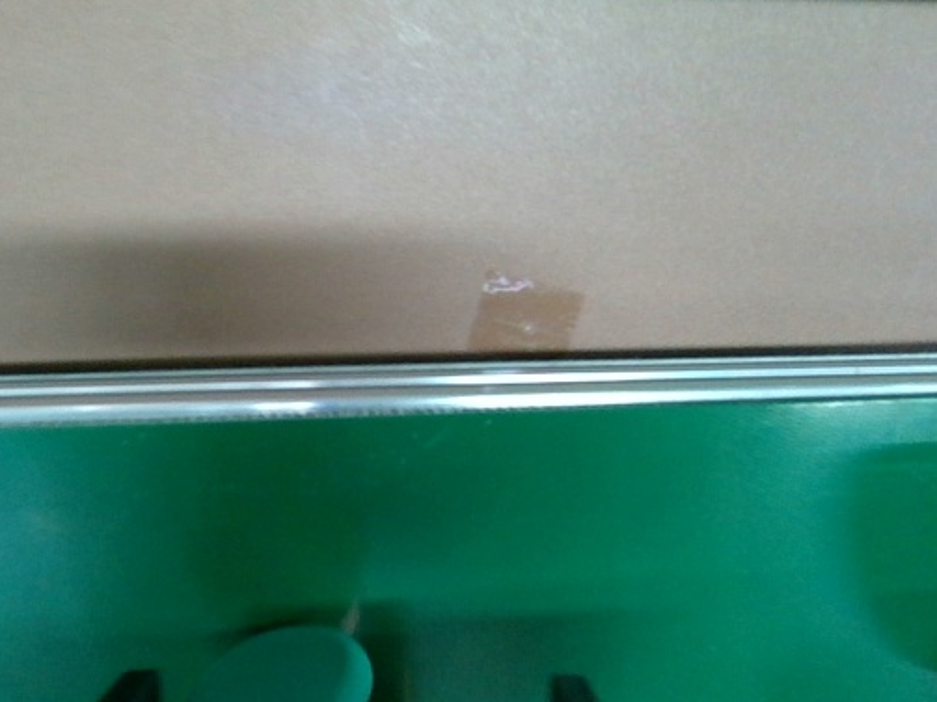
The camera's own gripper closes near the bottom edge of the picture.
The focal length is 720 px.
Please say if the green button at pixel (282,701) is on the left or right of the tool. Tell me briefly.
Left, as far as I can tell.
